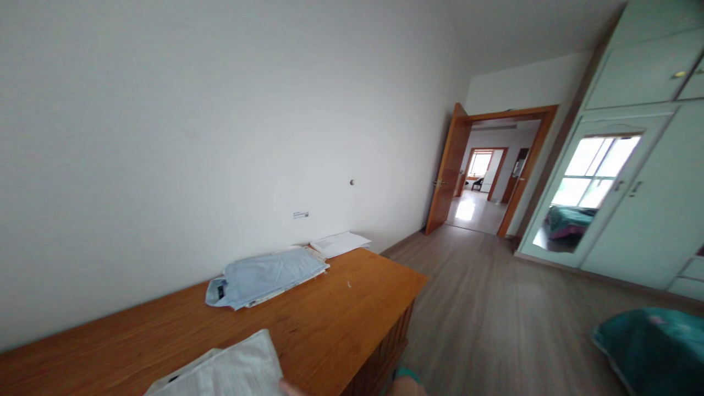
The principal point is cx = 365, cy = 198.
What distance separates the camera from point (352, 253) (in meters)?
0.875

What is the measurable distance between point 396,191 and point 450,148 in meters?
0.874

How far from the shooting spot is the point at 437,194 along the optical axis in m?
2.069

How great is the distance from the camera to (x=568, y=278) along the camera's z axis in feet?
5.125

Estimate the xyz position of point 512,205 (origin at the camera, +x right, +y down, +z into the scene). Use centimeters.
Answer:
(206.4, 13.2, 239.6)

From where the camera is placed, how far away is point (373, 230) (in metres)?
1.700

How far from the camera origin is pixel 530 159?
2.046 metres

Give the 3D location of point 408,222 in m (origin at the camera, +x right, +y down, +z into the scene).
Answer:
(0.493, 0.359, 1.943)

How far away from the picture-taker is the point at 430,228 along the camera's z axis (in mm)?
2318

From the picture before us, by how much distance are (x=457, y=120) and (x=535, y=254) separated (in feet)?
6.607

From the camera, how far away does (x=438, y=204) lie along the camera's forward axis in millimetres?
2203

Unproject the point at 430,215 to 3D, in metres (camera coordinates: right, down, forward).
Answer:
(0.840, 0.283, 2.211)

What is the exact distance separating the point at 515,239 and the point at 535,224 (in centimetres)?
83.3

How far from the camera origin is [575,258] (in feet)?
5.493

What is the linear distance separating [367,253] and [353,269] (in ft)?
0.530

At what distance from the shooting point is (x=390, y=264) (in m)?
0.785

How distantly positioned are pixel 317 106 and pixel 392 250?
1.930 meters

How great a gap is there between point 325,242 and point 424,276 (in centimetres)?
56.7
